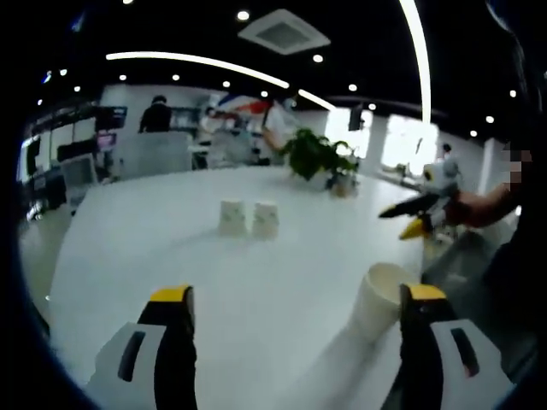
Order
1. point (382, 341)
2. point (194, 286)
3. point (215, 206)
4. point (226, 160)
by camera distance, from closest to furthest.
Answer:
1. point (382, 341)
2. point (194, 286)
3. point (215, 206)
4. point (226, 160)

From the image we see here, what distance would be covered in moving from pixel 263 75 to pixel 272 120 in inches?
112.70

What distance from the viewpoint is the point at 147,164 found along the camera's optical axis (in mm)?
761

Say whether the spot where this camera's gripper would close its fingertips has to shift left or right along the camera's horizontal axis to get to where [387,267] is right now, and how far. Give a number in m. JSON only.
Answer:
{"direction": "right", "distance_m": 0.119}

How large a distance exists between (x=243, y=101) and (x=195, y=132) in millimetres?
1765

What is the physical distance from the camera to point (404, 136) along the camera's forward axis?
3.977m

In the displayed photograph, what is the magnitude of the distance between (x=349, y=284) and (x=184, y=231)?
384mm

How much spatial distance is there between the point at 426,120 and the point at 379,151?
1.745m

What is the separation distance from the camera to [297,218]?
557 millimetres

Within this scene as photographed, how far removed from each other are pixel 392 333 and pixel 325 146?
30.16 inches

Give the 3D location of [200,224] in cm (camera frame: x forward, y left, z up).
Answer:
(42.8, 24.0, -3.6)

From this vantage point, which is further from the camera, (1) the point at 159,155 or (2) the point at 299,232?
(1) the point at 159,155

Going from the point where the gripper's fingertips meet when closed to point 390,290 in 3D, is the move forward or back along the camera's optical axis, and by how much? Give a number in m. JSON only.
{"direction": "forward", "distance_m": 0.053}

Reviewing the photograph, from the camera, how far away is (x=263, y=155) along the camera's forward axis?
64.42 inches

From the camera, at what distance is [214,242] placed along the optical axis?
36.8 centimetres

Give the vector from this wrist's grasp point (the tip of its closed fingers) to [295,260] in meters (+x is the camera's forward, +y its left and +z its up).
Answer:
(0.232, -0.007, -0.051)

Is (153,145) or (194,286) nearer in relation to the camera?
(194,286)

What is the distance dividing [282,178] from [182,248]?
2.716ft

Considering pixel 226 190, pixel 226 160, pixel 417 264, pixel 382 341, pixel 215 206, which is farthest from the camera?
pixel 226 160

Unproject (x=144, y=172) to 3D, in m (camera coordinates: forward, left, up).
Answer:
(0.753, 0.840, 0.216)

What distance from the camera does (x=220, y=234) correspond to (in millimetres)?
403

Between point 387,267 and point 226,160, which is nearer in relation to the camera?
point 387,267

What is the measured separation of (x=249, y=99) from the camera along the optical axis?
4.788 meters

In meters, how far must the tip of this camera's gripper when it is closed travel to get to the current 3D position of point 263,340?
0.130

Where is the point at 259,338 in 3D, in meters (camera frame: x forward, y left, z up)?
(0.184, 0.042, -0.160)

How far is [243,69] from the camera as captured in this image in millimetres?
2871

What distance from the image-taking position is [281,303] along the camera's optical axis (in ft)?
0.811
